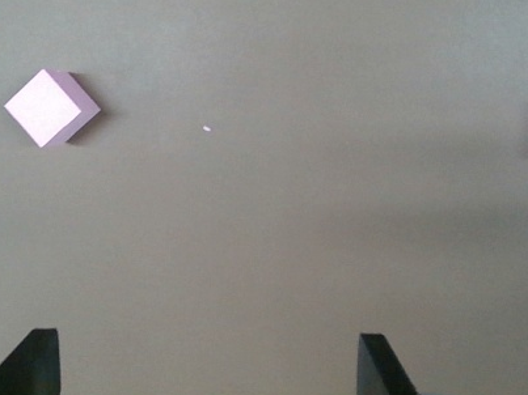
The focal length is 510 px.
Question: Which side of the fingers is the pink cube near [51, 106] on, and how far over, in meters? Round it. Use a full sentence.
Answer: In the left-right direction, the pink cube near [51, 106] is displaced from the claw by 0.19m to the left.

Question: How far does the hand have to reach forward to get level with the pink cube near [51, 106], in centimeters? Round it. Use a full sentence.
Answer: In the pointing direction, the distance still to close between the jaws and the pink cube near [51, 106] is 38cm.

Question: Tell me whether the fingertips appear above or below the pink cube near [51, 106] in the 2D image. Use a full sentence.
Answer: The fingertips appear below the pink cube near [51, 106] in the 2D image.

